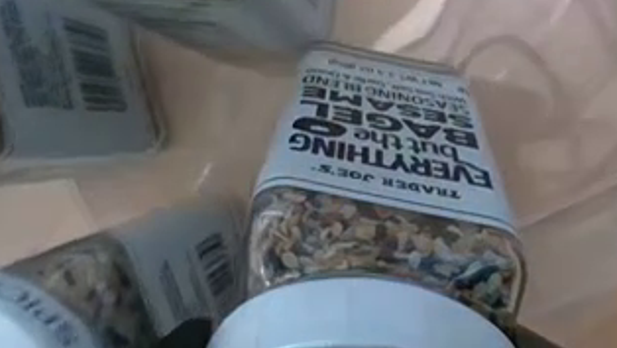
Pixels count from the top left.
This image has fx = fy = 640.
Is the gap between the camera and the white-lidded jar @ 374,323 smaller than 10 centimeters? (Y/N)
Y
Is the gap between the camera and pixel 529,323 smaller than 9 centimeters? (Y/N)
N
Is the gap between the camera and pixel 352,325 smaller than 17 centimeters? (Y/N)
Y
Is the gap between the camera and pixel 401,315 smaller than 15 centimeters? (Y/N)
Y
